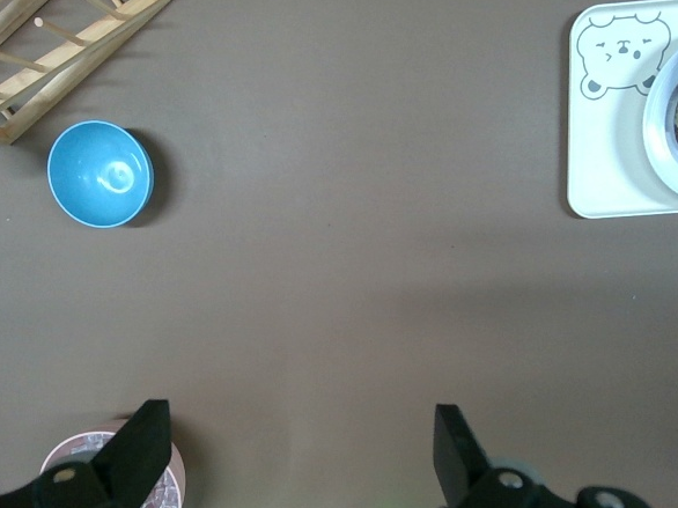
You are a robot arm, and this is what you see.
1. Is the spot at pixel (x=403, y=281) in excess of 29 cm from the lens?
yes
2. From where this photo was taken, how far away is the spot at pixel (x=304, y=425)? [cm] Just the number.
66.9
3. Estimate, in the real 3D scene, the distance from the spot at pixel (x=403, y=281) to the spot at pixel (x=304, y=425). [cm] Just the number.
26.3
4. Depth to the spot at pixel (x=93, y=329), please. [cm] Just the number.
65.3
